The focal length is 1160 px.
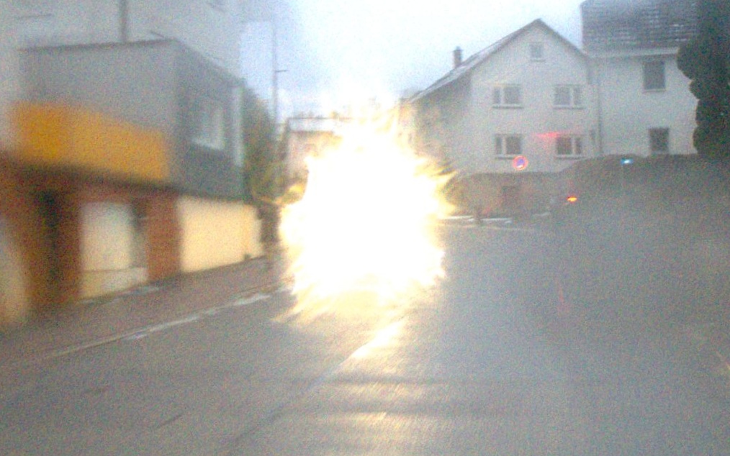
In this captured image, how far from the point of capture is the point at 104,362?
1129 cm

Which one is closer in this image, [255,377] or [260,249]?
[255,377]

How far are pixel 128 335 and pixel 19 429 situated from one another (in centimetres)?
545

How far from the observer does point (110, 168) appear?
66.4ft

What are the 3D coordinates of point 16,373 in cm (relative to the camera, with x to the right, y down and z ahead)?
(-314, 125, 1073)

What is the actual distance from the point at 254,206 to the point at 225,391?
64.5 feet

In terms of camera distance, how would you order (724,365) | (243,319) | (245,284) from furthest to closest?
(245,284)
(243,319)
(724,365)

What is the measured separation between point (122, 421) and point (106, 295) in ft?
34.6

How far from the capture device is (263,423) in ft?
26.6

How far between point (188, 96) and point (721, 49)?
11.7 m

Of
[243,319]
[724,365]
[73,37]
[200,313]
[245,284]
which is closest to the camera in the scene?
[724,365]

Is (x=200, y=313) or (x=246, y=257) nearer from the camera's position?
(x=200, y=313)

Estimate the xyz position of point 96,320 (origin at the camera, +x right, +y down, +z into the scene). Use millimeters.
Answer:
(-3374, 1112, 14947)

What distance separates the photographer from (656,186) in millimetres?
41463

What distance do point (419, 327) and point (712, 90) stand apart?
15.0 m

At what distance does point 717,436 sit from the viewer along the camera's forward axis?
7.09 metres

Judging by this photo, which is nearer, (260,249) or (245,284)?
(245,284)

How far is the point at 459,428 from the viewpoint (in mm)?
7587

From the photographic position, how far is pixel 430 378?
9702 mm

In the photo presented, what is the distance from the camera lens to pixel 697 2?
25979 mm

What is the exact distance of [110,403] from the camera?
9.03 meters

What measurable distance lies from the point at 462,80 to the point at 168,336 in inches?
2300

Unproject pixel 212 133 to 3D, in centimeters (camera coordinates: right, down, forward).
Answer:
(-336, -200, 2587)
